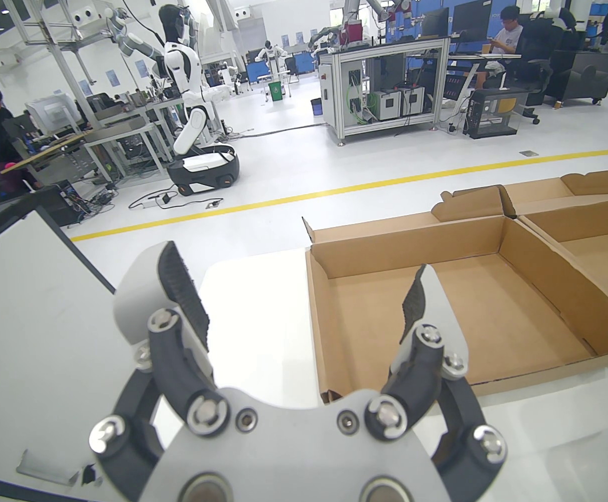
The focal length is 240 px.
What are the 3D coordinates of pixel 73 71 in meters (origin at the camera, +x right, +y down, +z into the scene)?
(-3.168, -2.468, 2.901)

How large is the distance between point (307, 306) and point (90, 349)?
0.419 meters

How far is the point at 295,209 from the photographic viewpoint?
193.8 cm

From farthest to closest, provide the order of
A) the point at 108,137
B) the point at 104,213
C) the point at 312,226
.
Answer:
the point at 108,137
the point at 104,213
the point at 312,226

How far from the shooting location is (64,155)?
287.0 centimetres

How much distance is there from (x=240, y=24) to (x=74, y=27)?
3.696 meters

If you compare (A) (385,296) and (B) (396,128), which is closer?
(A) (385,296)

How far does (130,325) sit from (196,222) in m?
2.156

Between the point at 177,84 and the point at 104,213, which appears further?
the point at 104,213

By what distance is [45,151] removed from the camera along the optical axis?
2410mm

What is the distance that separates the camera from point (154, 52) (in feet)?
7.920

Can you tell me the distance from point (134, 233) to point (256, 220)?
1178 millimetres

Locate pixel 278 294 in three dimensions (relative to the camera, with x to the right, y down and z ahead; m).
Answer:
(-0.045, 0.075, 0.414)

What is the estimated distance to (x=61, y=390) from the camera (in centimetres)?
34.4

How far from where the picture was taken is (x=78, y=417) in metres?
0.353

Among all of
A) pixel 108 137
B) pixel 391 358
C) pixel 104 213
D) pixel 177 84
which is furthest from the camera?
pixel 108 137

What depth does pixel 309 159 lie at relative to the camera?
2695 millimetres

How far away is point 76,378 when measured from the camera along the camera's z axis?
1.228 feet

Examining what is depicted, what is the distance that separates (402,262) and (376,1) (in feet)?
12.368

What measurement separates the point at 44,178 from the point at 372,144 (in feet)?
12.688

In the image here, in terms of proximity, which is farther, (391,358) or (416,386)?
(391,358)

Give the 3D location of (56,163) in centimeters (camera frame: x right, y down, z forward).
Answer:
(-313.0, -111.5, 274.1)

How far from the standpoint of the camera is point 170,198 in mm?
2505
